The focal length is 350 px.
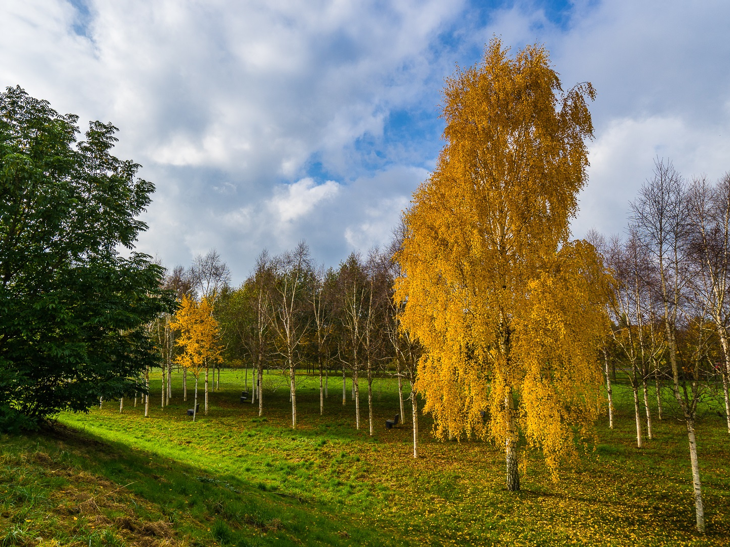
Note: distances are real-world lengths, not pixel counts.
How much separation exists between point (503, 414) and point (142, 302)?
12.7 meters

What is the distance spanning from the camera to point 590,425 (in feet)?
35.7

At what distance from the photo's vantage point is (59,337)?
9.58m

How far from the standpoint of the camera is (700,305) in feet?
44.4

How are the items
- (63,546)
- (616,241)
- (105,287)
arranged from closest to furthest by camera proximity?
(63,546) < (105,287) < (616,241)

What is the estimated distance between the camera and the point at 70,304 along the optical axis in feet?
32.6

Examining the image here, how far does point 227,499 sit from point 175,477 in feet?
6.21

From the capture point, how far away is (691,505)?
11.5 m

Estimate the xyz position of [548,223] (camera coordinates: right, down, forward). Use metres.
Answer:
(6.07, -1.68, 12.03)

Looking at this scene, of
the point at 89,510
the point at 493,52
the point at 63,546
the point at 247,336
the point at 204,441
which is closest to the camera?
the point at 63,546

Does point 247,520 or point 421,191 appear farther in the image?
point 421,191

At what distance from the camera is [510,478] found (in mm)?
12543

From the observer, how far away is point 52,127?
1092cm

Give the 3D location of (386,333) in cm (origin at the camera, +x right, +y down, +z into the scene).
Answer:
(142, 438, 2549)

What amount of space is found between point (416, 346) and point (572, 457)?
12.0m

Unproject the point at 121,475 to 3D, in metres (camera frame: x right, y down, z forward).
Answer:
(-6.34, 5.24, 8.57)

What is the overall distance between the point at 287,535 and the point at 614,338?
42.2ft

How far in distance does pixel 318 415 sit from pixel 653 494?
2019 cm

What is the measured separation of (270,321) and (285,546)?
69.3 ft

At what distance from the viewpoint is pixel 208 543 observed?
660cm

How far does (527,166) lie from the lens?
40.7 ft

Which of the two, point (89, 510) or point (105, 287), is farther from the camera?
point (105, 287)
